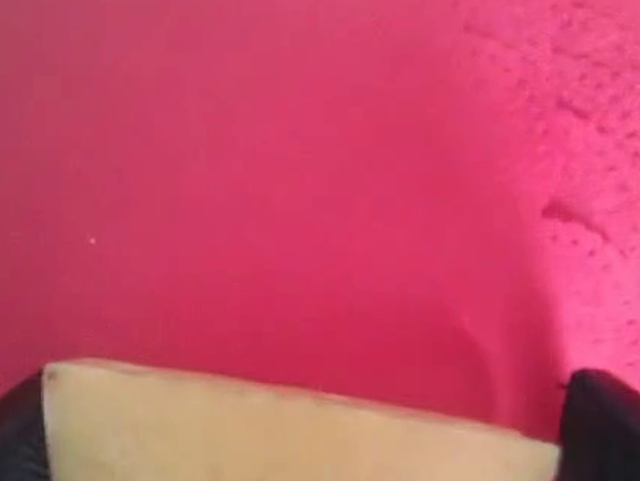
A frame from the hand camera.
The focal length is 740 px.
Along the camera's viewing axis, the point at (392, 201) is 5.2 inches out.
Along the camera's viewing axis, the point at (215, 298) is 5.1 inches out.
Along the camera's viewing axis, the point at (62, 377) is 4.2 inches out.
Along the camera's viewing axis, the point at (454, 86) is 5.2 inches out.
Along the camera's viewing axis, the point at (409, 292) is 5.1 inches out.
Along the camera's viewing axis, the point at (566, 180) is 5.2 inches out.
